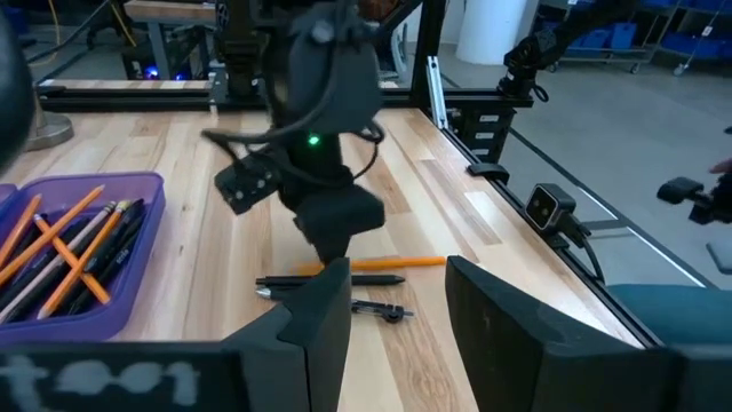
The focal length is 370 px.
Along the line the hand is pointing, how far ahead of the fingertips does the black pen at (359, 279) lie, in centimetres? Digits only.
22.4
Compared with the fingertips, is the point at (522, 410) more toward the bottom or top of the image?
Bottom
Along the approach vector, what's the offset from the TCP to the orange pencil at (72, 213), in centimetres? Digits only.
25.7
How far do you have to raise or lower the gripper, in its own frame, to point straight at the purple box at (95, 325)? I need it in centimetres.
down by 12.2
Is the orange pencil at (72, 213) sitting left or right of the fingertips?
left
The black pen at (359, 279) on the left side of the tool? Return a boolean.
True
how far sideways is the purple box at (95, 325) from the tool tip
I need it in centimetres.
left by 21.8
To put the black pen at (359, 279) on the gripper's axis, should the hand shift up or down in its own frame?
down
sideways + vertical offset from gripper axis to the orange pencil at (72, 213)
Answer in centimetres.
left by 31.7, then down by 7.7
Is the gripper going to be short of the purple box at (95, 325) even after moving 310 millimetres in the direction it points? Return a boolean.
False
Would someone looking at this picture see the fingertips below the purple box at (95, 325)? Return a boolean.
False
